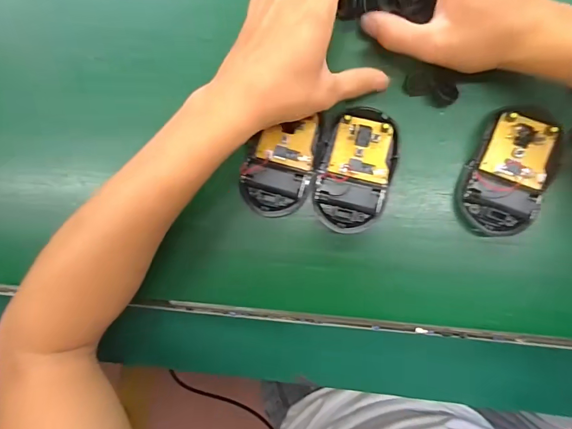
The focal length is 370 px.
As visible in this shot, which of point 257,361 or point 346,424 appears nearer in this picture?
point 346,424

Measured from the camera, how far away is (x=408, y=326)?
29.9 centimetres

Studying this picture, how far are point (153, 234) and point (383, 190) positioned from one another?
177mm

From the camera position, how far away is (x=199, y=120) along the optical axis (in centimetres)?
24.3

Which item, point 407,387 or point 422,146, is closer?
point 422,146

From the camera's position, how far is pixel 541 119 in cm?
27.8

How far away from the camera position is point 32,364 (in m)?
0.24

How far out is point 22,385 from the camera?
0.775ft

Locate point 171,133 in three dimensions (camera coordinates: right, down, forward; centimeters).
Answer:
(-7.8, -5.5, 24.8)

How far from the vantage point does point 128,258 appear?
0.862ft

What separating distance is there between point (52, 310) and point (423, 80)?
315 millimetres

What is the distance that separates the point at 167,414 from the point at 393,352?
2.700ft

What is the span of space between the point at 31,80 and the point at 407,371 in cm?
77.1

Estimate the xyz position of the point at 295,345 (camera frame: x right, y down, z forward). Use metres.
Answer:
(0.014, 0.202, 0.567)

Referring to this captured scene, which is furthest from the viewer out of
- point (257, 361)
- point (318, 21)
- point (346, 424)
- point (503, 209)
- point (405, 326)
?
point (257, 361)

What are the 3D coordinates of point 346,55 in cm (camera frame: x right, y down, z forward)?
(4.9, -13.0, 30.2)

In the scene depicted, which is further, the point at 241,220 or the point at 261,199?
the point at 241,220

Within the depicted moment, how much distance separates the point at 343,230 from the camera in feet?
0.96

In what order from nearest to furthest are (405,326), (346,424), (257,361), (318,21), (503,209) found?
(318,21) < (503,209) < (405,326) < (346,424) < (257,361)

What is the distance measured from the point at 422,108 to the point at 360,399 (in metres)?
0.33

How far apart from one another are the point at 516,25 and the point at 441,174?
10.7 cm

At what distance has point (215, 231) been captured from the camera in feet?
1.04

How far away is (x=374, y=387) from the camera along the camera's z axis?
565mm
